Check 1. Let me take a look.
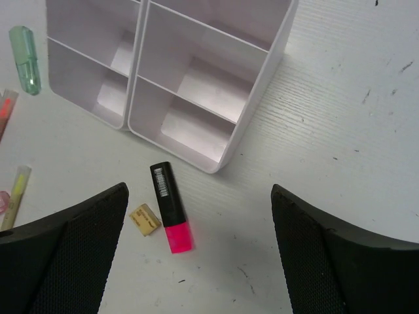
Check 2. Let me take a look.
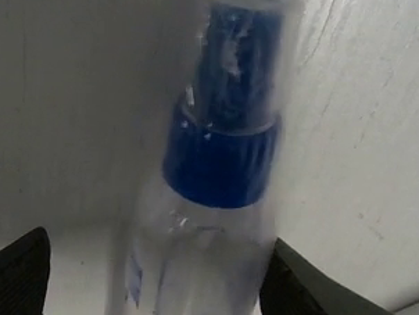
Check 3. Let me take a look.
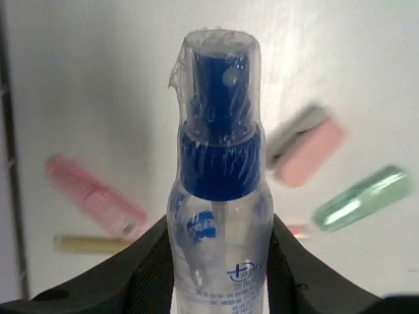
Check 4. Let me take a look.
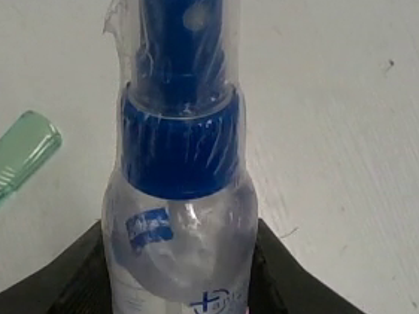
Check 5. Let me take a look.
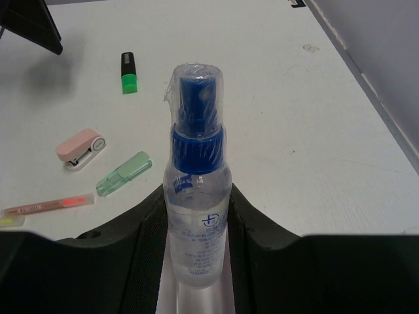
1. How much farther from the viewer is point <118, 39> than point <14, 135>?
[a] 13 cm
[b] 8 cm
[a]
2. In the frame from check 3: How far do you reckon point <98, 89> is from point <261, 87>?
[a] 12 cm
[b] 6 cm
[a]
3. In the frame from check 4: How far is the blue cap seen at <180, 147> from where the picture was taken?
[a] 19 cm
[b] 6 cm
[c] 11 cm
[c]
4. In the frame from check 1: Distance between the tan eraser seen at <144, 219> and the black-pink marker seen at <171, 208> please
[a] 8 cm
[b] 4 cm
[b]
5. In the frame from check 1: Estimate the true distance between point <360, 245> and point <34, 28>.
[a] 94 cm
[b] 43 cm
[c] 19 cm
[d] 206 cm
[b]
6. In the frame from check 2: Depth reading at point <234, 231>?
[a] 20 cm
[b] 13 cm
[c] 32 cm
[b]
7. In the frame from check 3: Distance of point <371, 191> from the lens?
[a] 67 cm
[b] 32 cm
[b]
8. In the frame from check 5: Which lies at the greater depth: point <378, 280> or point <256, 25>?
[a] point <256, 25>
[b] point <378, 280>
[a]
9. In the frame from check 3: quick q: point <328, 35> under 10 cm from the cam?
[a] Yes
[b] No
[b]
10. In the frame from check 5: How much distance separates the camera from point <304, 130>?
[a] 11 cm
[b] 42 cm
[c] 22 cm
[b]
